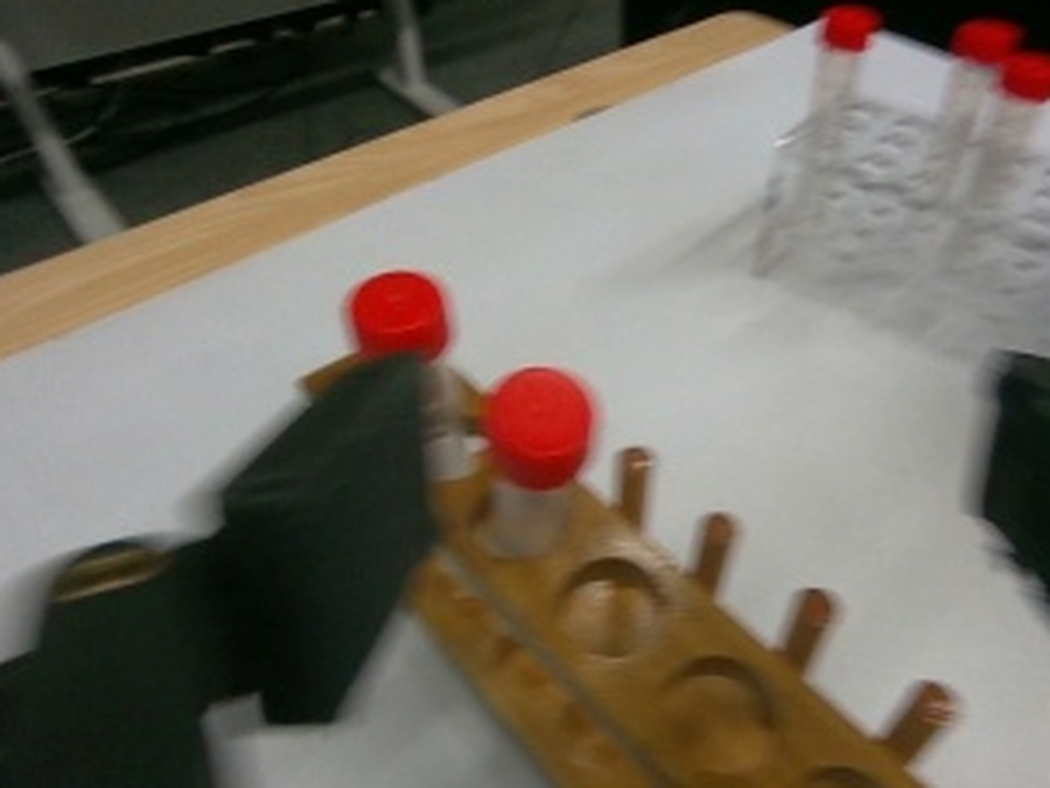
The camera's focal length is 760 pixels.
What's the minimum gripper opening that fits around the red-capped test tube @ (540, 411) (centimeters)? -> 1.6
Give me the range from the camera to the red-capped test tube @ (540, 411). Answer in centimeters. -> 13.7
